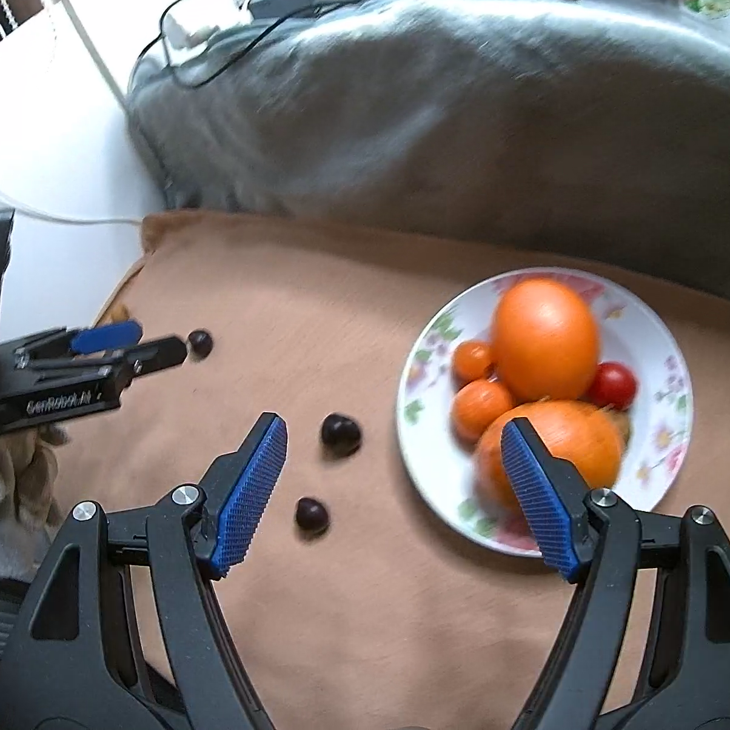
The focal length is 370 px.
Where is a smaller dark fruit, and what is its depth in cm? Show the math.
Pixel: (339, 430)
Edge pixels: (321, 428), (361, 442)
Size in pixels = √((361 − 321)² + (442 − 428)²) = 42 px
True size ≈ 2.7 cm
Distance from the camera = focal length × true size ÷ size in pixels = 370 × 2.7 ÷ 42 = 23.8 cm
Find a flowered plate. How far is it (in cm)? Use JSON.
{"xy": [636, 339], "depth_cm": 20.3}
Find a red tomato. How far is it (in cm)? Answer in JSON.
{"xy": [616, 386], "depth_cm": 18.5}
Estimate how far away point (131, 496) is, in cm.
24.7
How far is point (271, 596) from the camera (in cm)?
18.8
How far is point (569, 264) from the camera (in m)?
0.25
